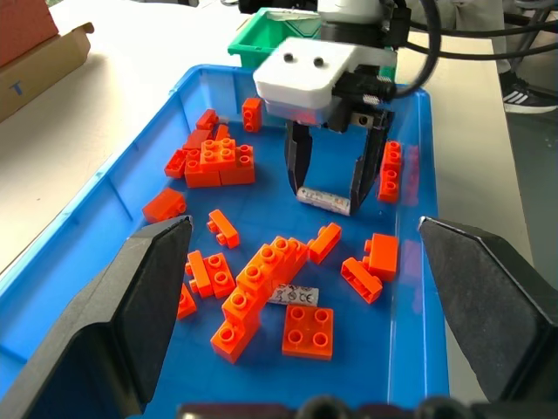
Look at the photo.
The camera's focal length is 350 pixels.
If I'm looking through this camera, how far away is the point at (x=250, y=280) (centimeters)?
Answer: 19.9
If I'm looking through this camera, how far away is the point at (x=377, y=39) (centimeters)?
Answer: 21.7
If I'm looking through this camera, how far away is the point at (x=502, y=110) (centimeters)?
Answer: 39.2
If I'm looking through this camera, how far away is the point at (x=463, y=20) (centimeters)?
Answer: 114.2
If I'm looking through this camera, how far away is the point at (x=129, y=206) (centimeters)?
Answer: 27.1
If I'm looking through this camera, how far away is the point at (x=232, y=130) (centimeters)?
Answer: 36.7
